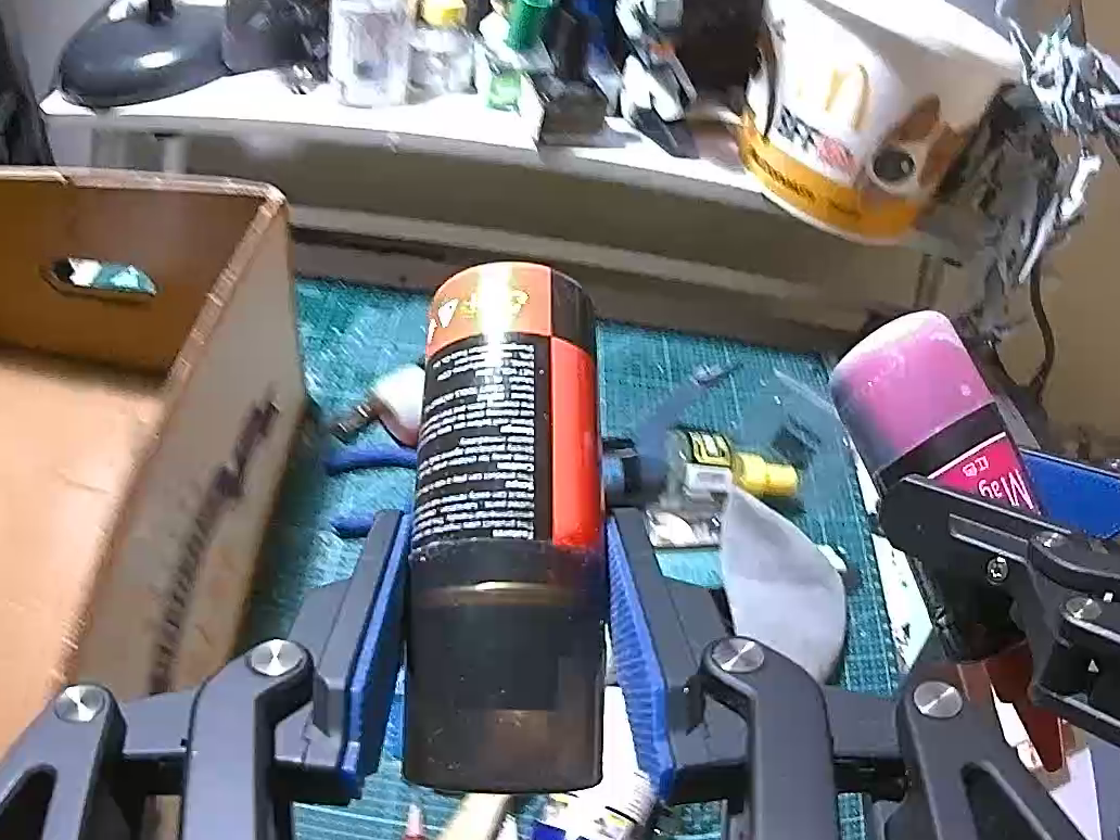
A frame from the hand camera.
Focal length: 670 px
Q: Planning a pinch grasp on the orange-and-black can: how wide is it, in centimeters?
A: 3.1cm
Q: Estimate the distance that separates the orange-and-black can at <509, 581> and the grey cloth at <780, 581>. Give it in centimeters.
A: 27.8cm
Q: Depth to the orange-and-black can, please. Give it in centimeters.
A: 9.7cm
